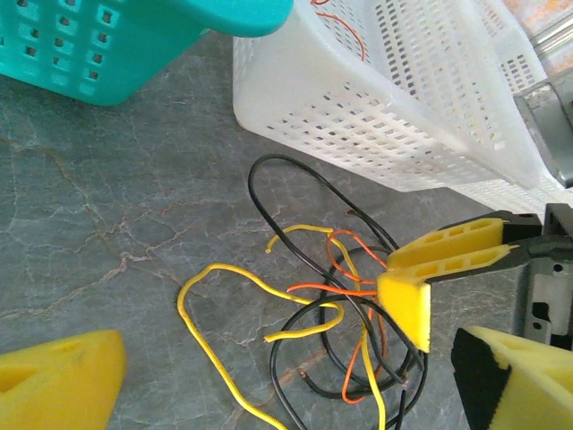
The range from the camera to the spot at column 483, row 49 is 13.1 in.
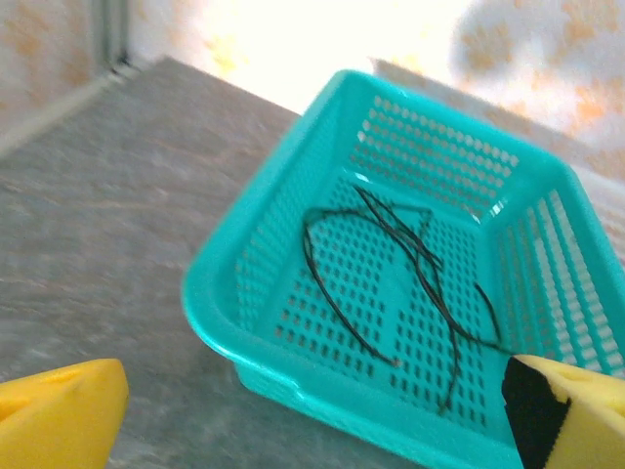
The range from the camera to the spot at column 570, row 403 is 2.8 in.
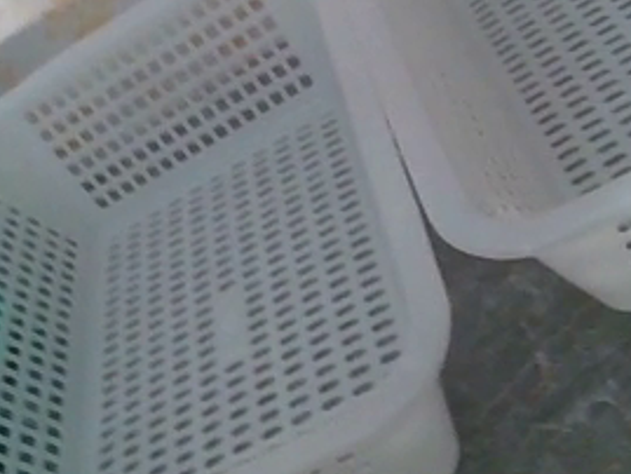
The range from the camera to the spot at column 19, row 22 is 23.7 in.
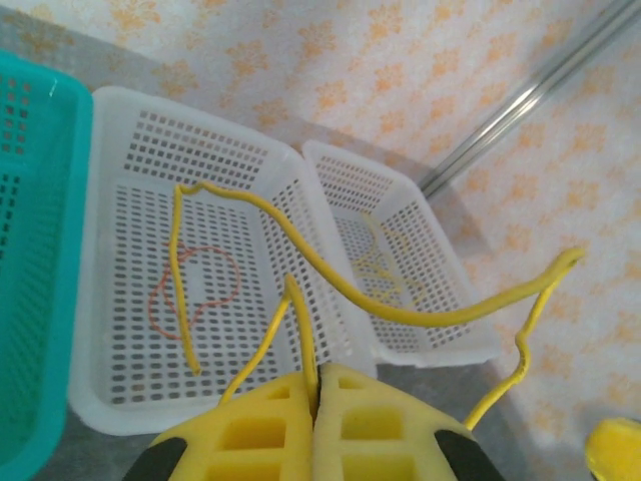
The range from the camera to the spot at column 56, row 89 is 14.3 in.
